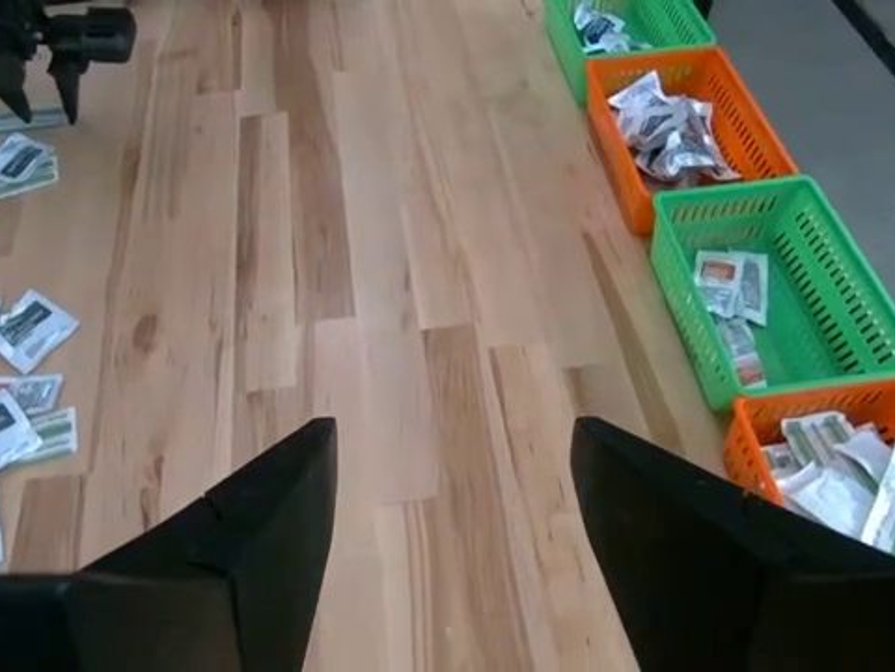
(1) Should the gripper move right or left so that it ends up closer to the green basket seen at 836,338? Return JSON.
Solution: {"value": "right"}
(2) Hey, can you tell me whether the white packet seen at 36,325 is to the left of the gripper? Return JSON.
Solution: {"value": true}
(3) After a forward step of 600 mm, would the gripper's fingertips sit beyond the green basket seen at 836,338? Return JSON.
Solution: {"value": true}
